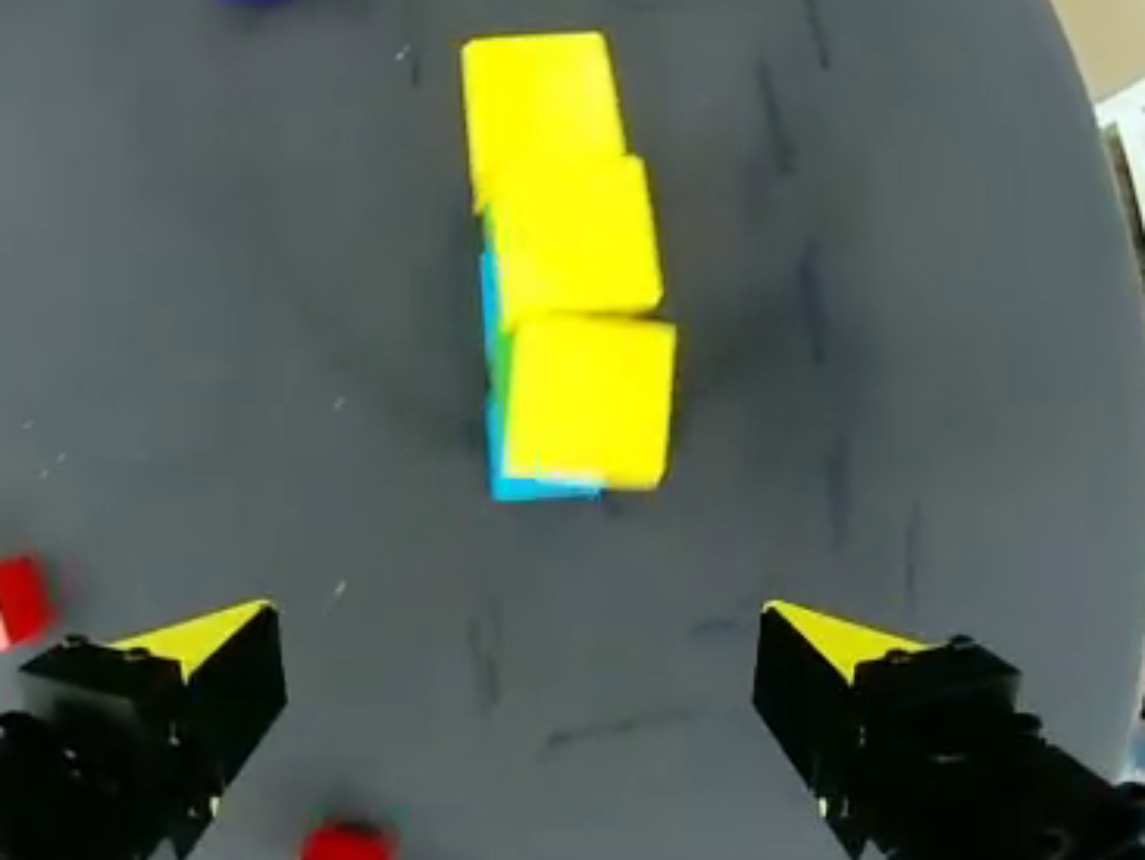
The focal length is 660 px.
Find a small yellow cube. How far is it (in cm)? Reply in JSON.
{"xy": [567, 217], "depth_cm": 12.6}
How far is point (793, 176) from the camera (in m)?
0.224
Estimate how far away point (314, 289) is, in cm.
21.0
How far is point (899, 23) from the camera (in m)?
0.233
